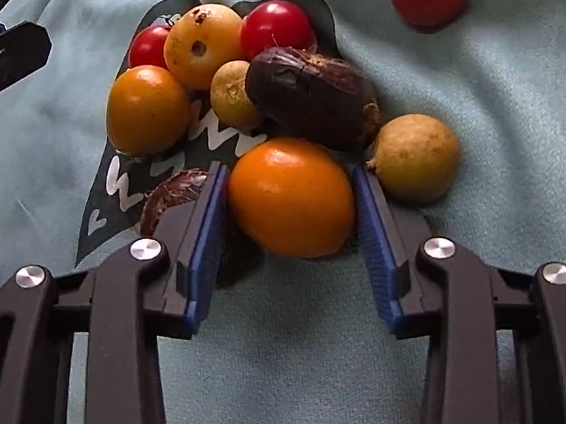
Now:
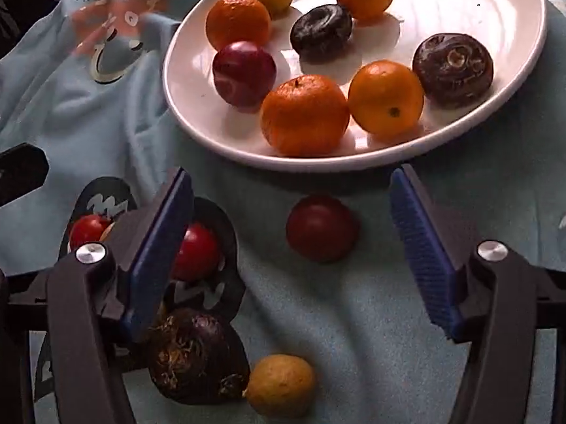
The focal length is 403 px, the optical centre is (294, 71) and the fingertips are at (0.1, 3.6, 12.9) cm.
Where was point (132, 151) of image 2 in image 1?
out of view
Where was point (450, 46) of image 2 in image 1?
out of view
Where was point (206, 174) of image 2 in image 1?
out of view
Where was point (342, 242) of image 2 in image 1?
out of view
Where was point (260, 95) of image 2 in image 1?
out of view
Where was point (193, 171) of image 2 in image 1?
out of view
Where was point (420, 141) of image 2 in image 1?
out of view
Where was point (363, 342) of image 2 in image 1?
[501, 93]
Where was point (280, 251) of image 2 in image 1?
[382, 24]
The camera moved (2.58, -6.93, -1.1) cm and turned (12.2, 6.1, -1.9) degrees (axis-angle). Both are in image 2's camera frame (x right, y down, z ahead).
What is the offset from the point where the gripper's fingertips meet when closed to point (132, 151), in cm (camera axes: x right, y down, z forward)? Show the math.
Match in image 1: out of view, so can't triangulate
Depth by eye ≈ 23.2 cm
Right of the camera ≈ -10.1 cm
Down from the camera ≈ 4.9 cm
Offset = (right, down, depth) - fingertips = (-10.1, 4.9, 23.2) - (0.1, 3.6, 12.9) = (-10.2, 1.3, 10.3) cm
Would closing now pinch that exact spot? no
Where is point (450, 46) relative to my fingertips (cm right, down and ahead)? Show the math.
Match in image 1: out of view, so can't triangulate
Depth by eye ≈ 19.8 cm
Right of the camera ≈ 8.1 cm
Down from the camera ≈ -1.3 cm
Offset = (right, down, depth) - fingertips = (8.1, -1.3, 19.8) - (0.1, 3.6, 12.9) = (8.0, -4.9, 6.9) cm
Would closing now pinch that exact spot? no
